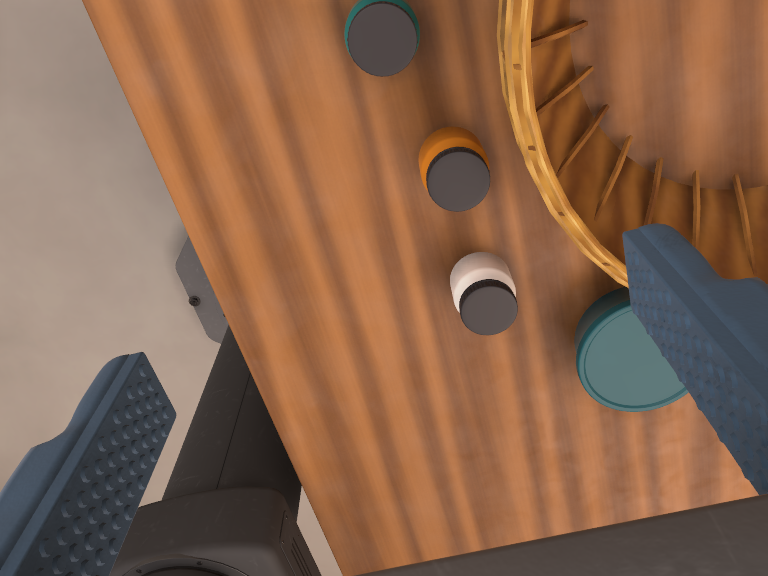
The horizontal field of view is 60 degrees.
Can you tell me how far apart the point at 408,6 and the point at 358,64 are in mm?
58

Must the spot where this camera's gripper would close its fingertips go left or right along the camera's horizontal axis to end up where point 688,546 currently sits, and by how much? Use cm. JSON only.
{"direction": "right", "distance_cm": 2.7}

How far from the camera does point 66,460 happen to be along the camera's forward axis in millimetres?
124

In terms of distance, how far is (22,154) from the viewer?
4.362 ft

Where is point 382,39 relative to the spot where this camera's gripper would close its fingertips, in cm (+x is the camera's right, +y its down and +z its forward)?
(-0.1, -18.4, 31.3)

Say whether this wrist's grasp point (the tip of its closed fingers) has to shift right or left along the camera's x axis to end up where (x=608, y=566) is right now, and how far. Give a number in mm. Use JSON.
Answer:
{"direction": "right", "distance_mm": 20}

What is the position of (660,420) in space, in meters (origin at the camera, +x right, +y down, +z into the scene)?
(0.293, 0.140, 0.705)

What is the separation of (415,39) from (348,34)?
0.047 m

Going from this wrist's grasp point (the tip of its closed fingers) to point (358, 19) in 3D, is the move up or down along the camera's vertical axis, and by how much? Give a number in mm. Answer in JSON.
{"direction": "up", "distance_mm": 195}

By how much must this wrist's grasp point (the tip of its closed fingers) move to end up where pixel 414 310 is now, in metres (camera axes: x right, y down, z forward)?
(0.029, 0.012, 0.486)

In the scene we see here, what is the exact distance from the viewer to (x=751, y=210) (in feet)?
1.890

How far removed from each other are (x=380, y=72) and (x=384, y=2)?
46mm

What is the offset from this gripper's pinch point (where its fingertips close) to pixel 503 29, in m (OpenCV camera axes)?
(0.081, -0.186, 0.300)

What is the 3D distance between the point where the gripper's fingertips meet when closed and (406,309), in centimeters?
48.6

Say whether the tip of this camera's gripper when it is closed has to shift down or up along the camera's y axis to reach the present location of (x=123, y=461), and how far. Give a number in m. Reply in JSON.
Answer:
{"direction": "down", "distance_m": 0.026}

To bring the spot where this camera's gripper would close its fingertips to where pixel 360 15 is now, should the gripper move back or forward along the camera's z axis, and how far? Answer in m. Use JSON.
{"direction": "forward", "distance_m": 0.305}

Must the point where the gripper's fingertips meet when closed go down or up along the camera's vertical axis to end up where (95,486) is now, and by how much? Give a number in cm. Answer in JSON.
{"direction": "down", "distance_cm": 2.8}

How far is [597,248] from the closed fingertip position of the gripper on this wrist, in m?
0.349

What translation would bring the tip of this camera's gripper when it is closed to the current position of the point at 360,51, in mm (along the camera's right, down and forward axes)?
(-17, -177, 316)

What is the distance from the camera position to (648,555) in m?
0.060
